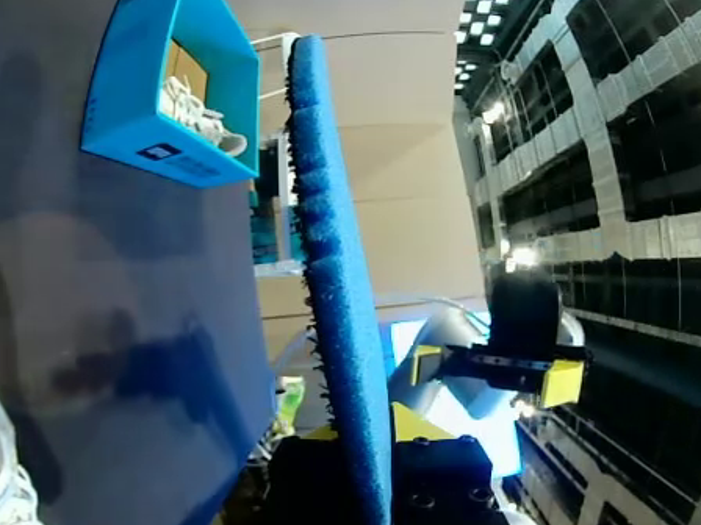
Prompt: Determine whether point (634,149) is positioned farther from the camera than point (258,222).
Response: Yes.

Prompt: Tell me the distance from the camera to point (332,67). (Unit: centimeters) Answer in a sentence.
Response: Point (332,67) lies at roughly 222cm from the camera.

Prompt: Going by depth from the camera, is point (585,413) the nearer one relative to point (432,208)?
Response: No.

Prompt: At what distance from the camera does point (183,397) appear in centimeters? Answer in a sentence.
Response: Point (183,397) sits 51cm from the camera.

Prompt: Depth of point (404,296) from the viewer in centimeters? Answer in a sentence.
Response: Point (404,296) lies at roughly 233cm from the camera.

Prompt: Based on this photo, what's the distance between point (585,413) and point (634,149) in centimeters? Answer in a sentence.
Response: Point (585,413) and point (634,149) are 433cm apart.

